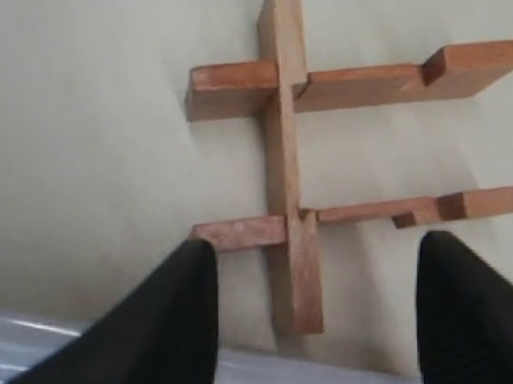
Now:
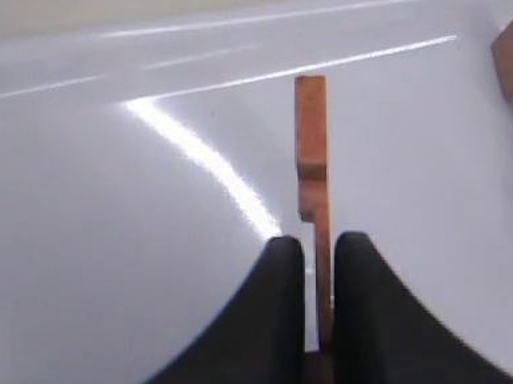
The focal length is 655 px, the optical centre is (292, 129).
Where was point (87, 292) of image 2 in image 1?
out of view
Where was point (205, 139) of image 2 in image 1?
out of view
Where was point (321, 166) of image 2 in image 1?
moved
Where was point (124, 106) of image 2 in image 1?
out of view
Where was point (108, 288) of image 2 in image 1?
out of view
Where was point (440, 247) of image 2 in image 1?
out of view
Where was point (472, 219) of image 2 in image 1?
out of view
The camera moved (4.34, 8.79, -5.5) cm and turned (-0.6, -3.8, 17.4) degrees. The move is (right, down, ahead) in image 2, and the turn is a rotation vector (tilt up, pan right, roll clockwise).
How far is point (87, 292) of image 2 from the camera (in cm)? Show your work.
Same point in image 1: out of view, so can't triangulate
Estimated depth ≈ 17.8 cm
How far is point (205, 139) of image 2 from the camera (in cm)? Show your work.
Same point in image 1: out of view, so can't triangulate
Estimated depth ≈ 19.1 cm
